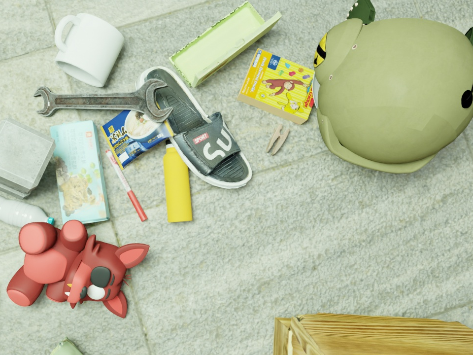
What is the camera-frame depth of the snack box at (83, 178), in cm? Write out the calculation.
Opposite edges: (72, 122), (86, 223)
Real span across the view: about 17.7 cm
Apparent span = sqrt((86 - 72)^2 + (223 - 122)^2) = 102 px
Focal length: about 450 px
Depth = focal length * real span / apparent span = 450 * 17.7 / 102 = 78.1 cm
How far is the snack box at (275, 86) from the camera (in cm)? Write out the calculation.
Opposite edges: (246, 75), (313, 102)
Real span across the view: about 13.1 cm
Apparent span = sqrt((313 - 246)^2 + (102 - 75)^2) = 72 px
Depth = focal length * real span / apparent span = 450 * 13.1 / 72 = 81.9 cm
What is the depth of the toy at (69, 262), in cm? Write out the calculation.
Opposite edges: (19, 233), (143, 260)
Real span across the view: about 20.6 cm
Apparent span = sqrt((143 - 19)^2 + (260 - 233)^2) = 127 px
Depth = focal length * real span / apparent span = 450 * 20.6 / 127 = 73.0 cm
